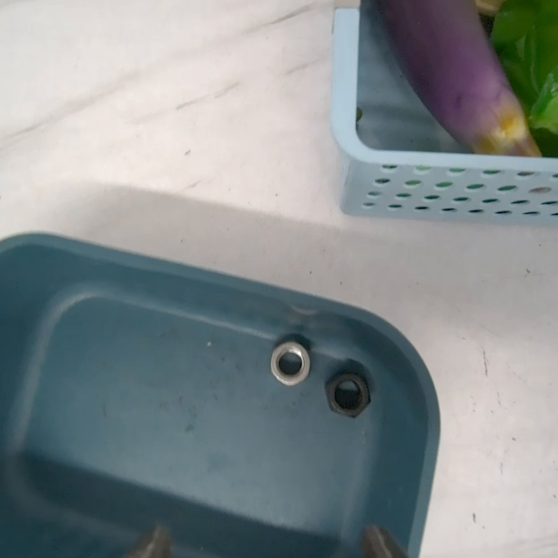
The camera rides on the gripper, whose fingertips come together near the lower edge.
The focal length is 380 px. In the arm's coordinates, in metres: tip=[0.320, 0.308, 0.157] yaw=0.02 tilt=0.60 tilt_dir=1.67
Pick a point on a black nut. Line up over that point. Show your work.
Black nut: at (346, 390)
Where the gripper would land: (281, 453)
Offset right in the picture ≈ 0.039 m
Offset up in the picture ≈ 0.036 m
Picture right, in the arm's axes = (cos(yaw), sin(yaw)) = (cos(0.02), sin(0.02)) = (1.000, 0.020)
Picture up, in the arm's axes = (-sin(yaw), cos(yaw)) = (-0.020, 1.000)
Move = offset right × picture right + offset up × picture up = 0.039 × (1.000, 0.020) + 0.036 × (-0.020, 1.000) = (0.038, 0.037) m
Goal = tip + move = (0.320, 0.308) + (0.038, 0.037) = (0.358, 0.345) m
Length of the move = √(0.038² + 0.037²) = 0.053 m
Lined up to begin with (within 0.02 m)? 0.053 ≥ 0.02, so no
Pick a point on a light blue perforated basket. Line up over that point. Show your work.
Light blue perforated basket: at (410, 171)
Where the gripper would land: (281, 453)
Offset right in the picture ≈ 0.061 m
Offset up in the picture ≈ 0.130 m
Picture right, in the arm's axes = (cos(yaw), sin(yaw)) = (cos(0.02), sin(0.02)) = (1.000, 0.020)
Picture up, in the arm's axes = (-sin(yaw), cos(yaw)) = (-0.020, 1.000)
Move = offset right × picture right + offset up × picture up = 0.061 × (1.000, 0.020) + 0.130 × (-0.020, 1.000) = (0.058, 0.131) m
Goal = tip + move = (0.320, 0.308) + (0.058, 0.131) = (0.378, 0.439) m
Length of the move = √(0.058² + 0.131²) = 0.143 m
Lined up to begin with (within 0.02 m)? 0.143 ≥ 0.02, so no
